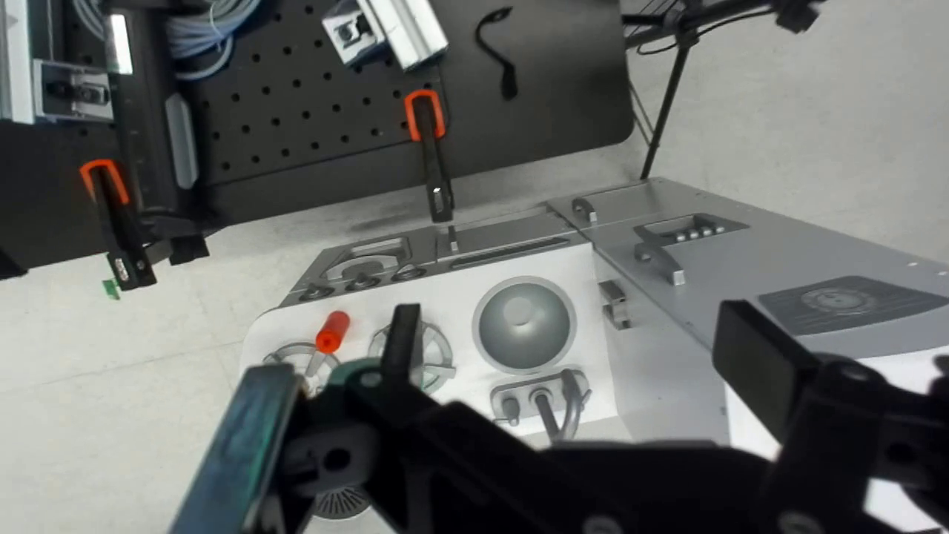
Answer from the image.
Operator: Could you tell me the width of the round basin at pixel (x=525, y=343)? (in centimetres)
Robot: About 15.8 cm.
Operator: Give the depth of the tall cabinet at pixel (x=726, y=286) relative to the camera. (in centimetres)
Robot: About 56.4 cm.
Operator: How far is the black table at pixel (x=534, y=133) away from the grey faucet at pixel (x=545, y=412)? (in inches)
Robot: About 20.4 in.
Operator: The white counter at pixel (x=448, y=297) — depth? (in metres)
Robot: About 0.840 m.
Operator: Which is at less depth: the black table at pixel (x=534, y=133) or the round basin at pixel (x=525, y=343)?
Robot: The black table.
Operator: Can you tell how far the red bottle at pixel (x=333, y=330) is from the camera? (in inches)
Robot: About 30.0 in.
